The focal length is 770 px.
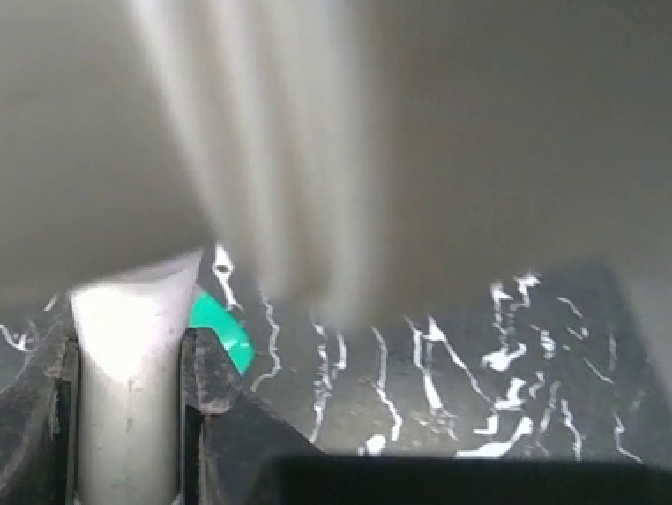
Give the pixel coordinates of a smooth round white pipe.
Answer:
(129, 465)

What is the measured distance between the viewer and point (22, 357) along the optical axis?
0.387 meters

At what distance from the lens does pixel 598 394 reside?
16.42 inches

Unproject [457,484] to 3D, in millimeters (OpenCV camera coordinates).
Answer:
(5, 10, 36)

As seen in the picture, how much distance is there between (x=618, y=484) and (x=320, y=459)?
0.013m

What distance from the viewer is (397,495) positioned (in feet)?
0.113

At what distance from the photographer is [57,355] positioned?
116mm

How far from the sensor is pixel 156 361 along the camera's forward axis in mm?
114

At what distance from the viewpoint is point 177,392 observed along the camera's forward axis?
0.398 ft

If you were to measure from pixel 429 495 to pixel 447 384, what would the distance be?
0.382 m

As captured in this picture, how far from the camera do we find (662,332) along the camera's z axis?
42.7cm

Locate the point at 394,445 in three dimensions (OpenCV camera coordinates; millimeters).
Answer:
(27, 97, 399)

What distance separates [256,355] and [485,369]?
0.383 ft

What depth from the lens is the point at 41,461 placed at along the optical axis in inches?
3.02

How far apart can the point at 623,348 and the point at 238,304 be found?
0.196m
